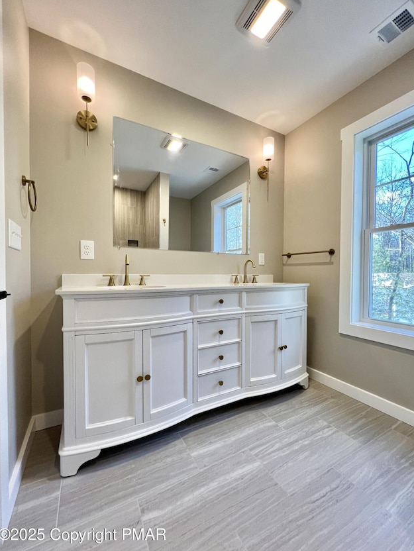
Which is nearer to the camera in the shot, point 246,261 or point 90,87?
point 90,87

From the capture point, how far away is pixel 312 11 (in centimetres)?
136

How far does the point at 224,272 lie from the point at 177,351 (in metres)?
0.97

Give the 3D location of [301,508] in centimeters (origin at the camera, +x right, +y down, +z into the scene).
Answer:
(41, 101, 98)

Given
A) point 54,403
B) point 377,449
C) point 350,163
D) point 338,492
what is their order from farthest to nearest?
1. point 350,163
2. point 54,403
3. point 377,449
4. point 338,492

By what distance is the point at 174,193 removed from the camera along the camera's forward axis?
1943 mm

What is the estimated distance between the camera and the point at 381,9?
1344mm

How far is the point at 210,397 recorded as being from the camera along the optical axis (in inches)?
60.8

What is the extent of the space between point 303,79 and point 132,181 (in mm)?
1557

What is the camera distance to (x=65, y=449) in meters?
1.13

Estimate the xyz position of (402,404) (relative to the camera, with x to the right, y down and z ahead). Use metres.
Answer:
(1.37, 0.91, 1.60)

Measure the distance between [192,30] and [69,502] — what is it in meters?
2.64

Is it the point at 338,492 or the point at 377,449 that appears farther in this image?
the point at 377,449

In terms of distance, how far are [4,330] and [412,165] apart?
2.62 m

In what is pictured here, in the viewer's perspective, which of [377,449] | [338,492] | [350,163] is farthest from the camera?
[350,163]

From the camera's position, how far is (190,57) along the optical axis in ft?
5.41

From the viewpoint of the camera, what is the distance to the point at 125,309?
126 centimetres

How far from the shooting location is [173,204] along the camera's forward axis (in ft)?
6.35

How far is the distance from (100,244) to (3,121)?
0.81 meters

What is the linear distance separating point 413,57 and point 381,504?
2.59m

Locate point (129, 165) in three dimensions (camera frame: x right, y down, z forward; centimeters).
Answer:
(-59, -83, 176)

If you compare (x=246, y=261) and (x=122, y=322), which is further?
(x=246, y=261)

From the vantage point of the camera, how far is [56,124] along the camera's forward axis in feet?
5.03
